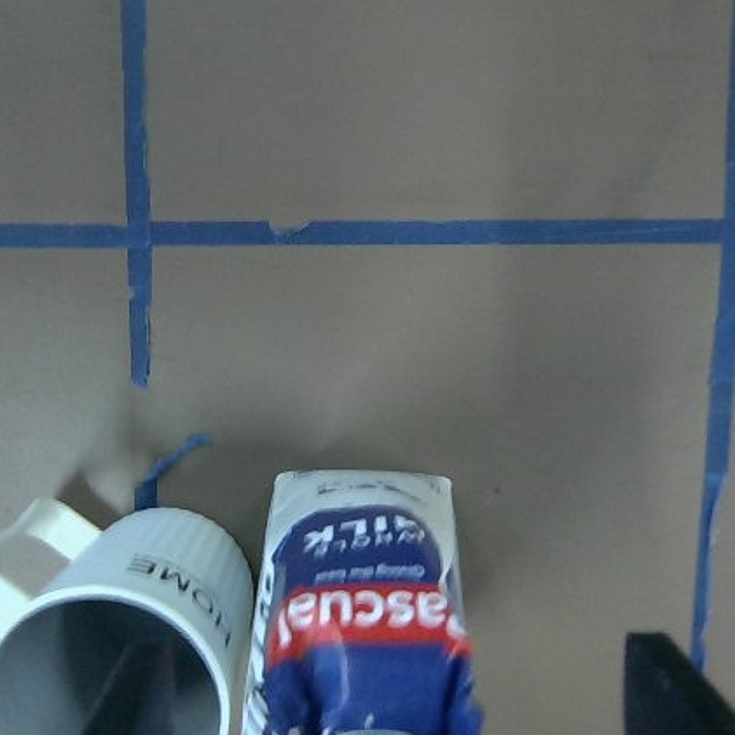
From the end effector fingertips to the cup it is 14.1 cm.
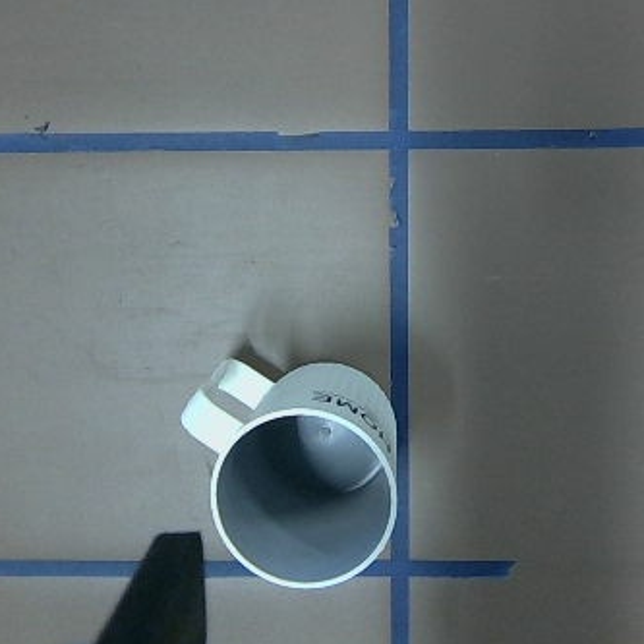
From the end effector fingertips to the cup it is 34.8 cm.
